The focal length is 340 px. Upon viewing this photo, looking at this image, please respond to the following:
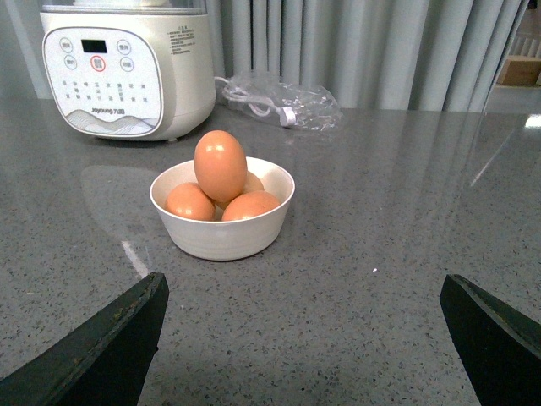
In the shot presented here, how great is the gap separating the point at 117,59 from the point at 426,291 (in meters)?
0.414

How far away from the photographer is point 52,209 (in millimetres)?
334

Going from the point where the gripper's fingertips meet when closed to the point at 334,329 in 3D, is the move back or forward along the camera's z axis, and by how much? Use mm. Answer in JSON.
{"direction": "forward", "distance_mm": 114}

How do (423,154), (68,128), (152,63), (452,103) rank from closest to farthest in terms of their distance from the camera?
(152,63), (423,154), (68,128), (452,103)

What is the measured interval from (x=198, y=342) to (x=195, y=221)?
3.12 inches

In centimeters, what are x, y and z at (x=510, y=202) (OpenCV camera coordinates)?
(26.0, -0.5, 36.1)

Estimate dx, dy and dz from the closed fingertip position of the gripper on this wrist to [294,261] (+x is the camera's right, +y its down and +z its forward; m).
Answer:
(0.011, 0.022, 0.172)

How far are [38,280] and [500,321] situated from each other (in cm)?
28.6

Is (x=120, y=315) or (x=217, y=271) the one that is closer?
(x=120, y=315)

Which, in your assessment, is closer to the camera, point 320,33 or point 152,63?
point 152,63

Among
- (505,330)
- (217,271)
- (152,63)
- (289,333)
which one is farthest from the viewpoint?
(152,63)

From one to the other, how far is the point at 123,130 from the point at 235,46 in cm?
31.8

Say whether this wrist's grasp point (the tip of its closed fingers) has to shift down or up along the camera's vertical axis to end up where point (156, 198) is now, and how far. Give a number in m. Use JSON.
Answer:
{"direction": "up", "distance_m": 0.030}

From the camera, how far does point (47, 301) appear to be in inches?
9.10

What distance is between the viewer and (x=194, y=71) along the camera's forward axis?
46.2 centimetres

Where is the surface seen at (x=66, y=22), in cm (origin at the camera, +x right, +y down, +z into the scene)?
(-24.0, -21.6, 39.0)

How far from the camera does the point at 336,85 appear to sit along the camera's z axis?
2.316ft

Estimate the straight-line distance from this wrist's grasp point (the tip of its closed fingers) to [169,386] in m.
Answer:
0.126

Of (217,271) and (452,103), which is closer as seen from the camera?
(217,271)

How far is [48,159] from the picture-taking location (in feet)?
1.444

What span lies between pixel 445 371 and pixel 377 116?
1.764 ft

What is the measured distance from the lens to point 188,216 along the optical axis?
267 millimetres

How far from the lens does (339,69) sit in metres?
0.684

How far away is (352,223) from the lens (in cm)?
32.2

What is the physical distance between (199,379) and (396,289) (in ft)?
0.491

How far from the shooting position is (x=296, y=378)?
0.610 feet

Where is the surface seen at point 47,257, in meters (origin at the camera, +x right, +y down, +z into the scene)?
(-0.181, 0.041, 0.270)
